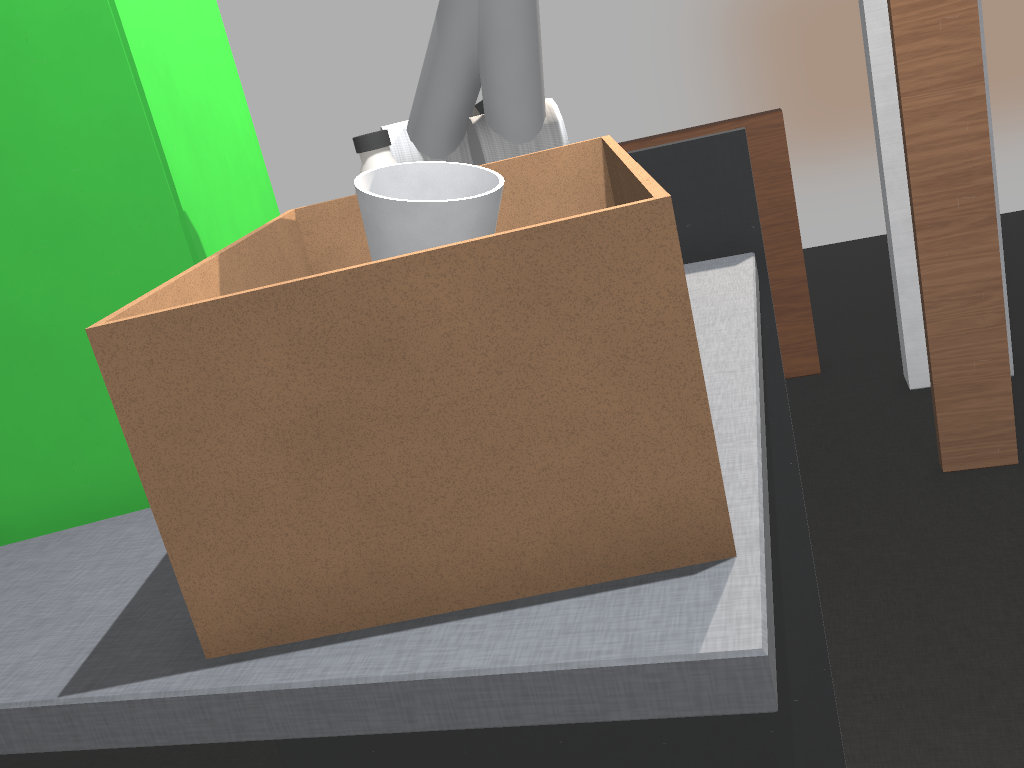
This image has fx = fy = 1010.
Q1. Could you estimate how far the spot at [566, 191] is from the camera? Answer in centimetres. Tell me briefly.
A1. It's roughly 78.8 centimeters from the lens.

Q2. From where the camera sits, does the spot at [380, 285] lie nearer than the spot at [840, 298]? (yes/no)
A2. yes

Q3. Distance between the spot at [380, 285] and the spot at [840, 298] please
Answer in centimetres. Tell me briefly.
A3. They're about 378.7 centimeters apart.

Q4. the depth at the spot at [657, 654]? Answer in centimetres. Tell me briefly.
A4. The camera is 40.8 centimeters from the spot at [657, 654].

